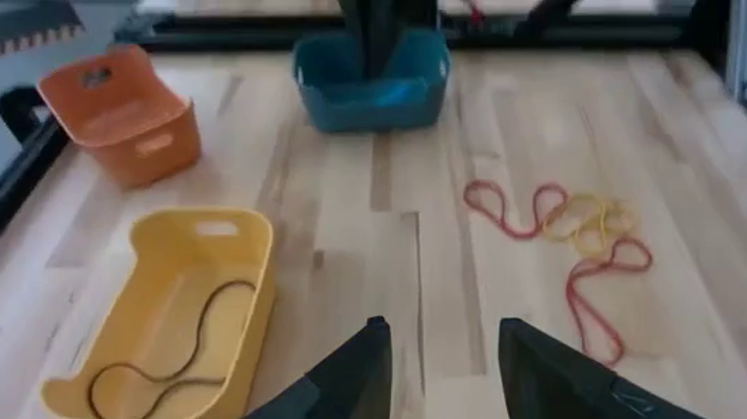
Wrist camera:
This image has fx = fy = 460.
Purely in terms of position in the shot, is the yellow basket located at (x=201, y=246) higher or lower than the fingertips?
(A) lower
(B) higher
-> (B)
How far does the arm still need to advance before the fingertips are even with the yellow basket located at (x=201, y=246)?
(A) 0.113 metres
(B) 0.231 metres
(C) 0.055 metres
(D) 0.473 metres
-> (B)
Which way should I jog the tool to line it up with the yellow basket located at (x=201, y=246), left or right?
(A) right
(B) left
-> (B)
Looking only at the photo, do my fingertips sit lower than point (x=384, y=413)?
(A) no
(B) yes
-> (A)
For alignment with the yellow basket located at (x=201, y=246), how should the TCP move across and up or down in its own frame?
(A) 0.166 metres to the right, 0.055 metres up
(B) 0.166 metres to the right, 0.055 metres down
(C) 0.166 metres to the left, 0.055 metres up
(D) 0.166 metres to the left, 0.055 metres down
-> (D)
